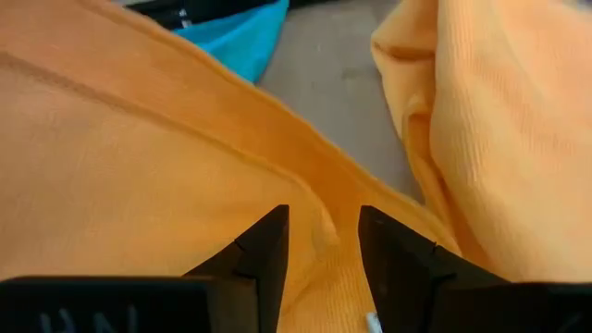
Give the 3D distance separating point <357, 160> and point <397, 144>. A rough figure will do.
Approximately 3 centimeters
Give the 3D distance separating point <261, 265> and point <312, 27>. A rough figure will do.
Approximately 33 centimeters
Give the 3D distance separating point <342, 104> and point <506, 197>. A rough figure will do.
Approximately 14 centimeters
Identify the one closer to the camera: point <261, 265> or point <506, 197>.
Point <261, 265>
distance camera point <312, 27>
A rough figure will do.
Approximately 34 centimeters
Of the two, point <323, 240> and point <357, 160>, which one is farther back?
Point <357, 160>
